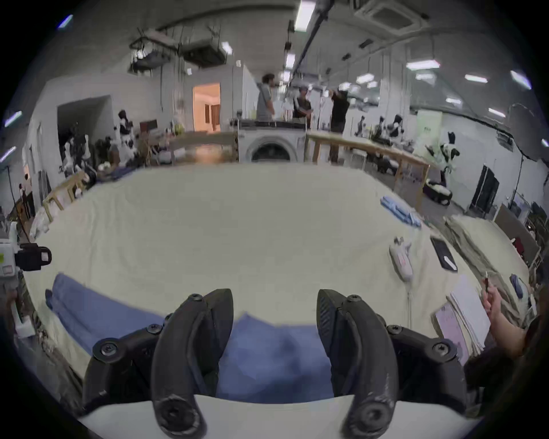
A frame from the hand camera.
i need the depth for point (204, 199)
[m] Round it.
Looks like 0.53 m.
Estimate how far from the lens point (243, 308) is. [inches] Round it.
Somewhere near 9 in.
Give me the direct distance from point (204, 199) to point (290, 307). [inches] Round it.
approx 18 in
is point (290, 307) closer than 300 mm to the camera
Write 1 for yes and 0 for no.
1
